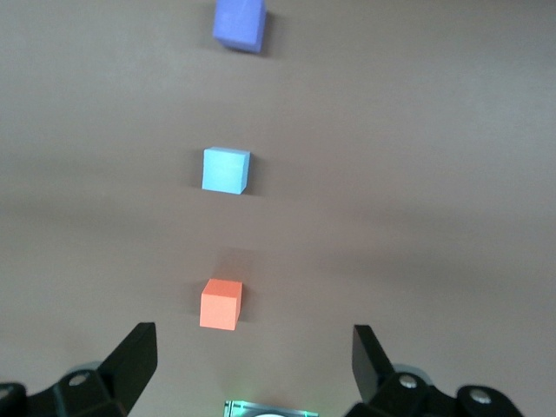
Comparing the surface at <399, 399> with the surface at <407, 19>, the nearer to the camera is the surface at <399, 399>.
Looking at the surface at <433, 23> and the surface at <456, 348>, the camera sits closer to the surface at <433, 23>.
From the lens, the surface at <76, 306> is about 64.5 cm away.
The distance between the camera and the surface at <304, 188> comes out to 56.7 cm.
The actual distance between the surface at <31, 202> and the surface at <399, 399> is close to 69.1 cm.
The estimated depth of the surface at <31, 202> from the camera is 59.3 cm.
